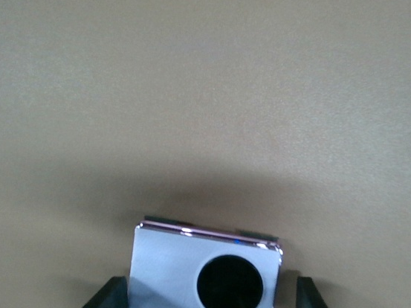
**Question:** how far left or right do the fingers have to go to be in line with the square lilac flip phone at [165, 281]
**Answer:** Left: 23 millimeters.

